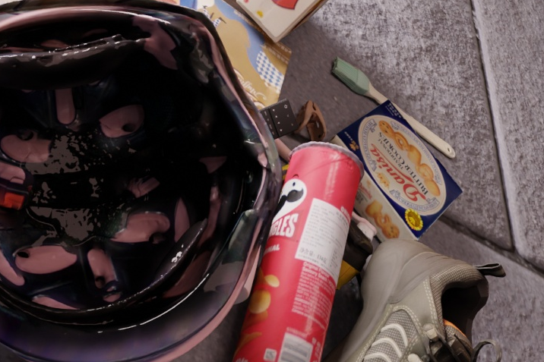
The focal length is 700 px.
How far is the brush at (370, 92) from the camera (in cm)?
91.3
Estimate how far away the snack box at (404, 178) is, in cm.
80.3
